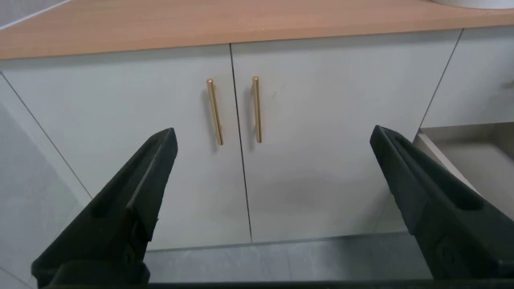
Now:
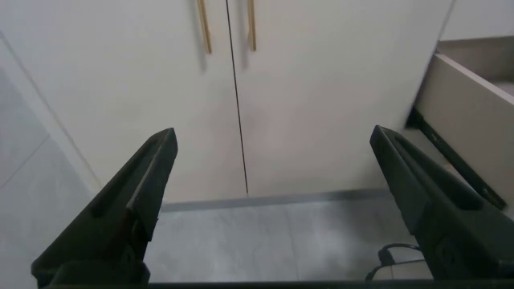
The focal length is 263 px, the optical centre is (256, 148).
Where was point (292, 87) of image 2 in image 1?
[293, 161]
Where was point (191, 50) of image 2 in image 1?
[204, 135]
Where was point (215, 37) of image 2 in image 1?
[225, 125]
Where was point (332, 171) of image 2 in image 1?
[329, 221]
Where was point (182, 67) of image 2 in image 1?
[195, 148]
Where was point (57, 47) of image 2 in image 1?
[86, 136]
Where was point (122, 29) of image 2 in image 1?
[144, 122]
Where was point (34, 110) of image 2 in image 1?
[63, 179]
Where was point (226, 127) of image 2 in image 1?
[233, 190]
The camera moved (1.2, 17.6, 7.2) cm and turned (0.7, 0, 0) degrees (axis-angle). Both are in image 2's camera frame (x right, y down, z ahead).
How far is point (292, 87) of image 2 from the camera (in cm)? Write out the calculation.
Same point in image 1: (293, 161)
Lens distortion: small
With the camera's turn undone = (293, 161) rotated by (-0.7, 0, 0) degrees = (293, 164)
Parallax in y = 164 - 87 = 77 px
Pixels from centre = 164 - 148 = 16 px
Depth = (focal length × move down - pixels from centre × move ahead) / parallax = (263 × 17.6 - 16 × 7.2) / 77 = (4628.8 - 115.2) / 77 = 4513.6 / 77 = 58.6 cm
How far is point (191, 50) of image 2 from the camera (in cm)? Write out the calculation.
Same point in image 1: (204, 135)
Lens distortion: small
With the camera's turn undone = (204, 135) rotated by (-0.7, 0, 0) degrees = (204, 138)
Parallax in y = 138 - 50 = 88 px
Pixels from centre = 138 - 148 = -10 px
Depth = (focal length × move down - pixels from centre × move ahead) / parallax = (263 × 17.6 - (-10) × 7.2) / 88 = (4628.8 - (-72)) / 88 = 4700.8 / 88 = 53.4 cm
